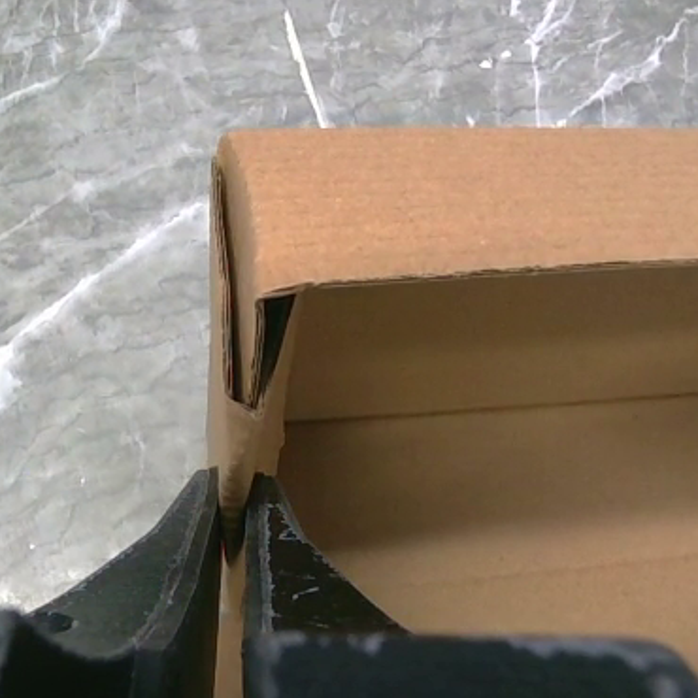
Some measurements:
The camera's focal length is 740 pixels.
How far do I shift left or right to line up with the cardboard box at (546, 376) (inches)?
3.2 in right
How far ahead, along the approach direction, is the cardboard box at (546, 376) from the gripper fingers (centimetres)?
5.6 cm
